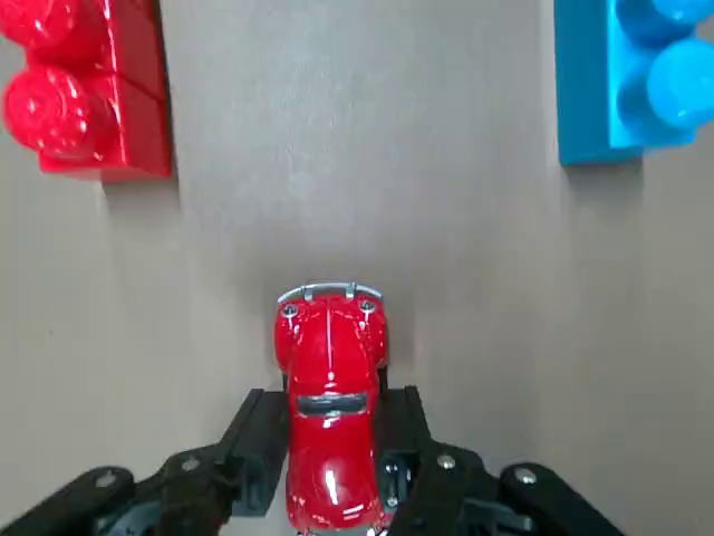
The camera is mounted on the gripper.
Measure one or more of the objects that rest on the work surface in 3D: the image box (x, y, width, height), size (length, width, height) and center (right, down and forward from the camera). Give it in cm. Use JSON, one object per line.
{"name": "red toy block", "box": [4, 66, 167, 115], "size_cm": [3.2, 3.0, 5.5], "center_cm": [-9.2, -4.9, 15.6]}

